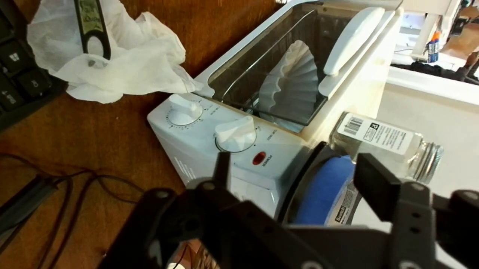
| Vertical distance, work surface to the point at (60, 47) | 2.9 centimetres. |
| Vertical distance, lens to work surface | 28.2 centimetres. |
